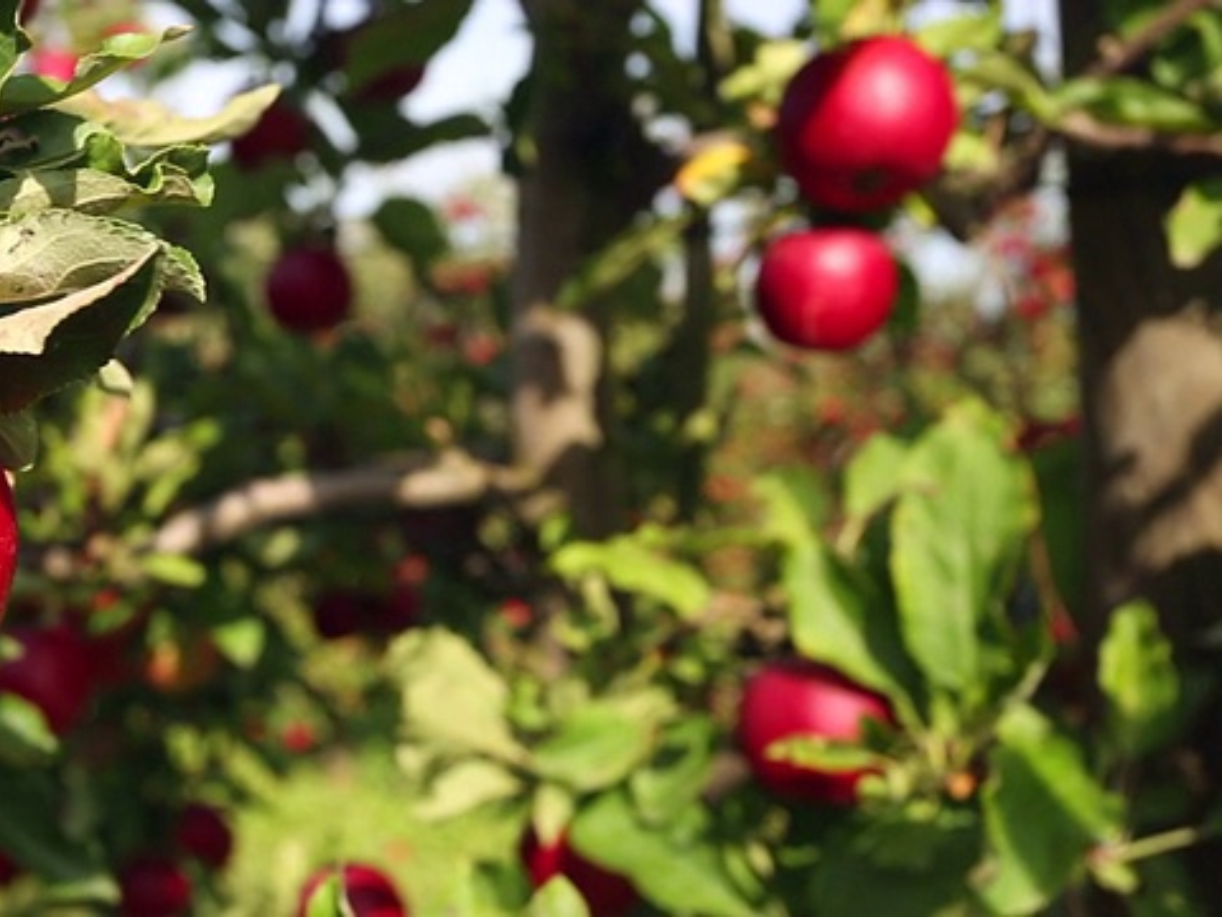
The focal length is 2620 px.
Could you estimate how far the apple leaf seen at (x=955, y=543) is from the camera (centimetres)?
94.6 cm
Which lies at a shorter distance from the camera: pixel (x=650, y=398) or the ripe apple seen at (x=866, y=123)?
the ripe apple seen at (x=866, y=123)
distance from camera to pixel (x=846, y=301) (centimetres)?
99.2 cm
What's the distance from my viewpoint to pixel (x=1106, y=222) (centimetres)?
98.4 cm
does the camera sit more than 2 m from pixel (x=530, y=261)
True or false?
false
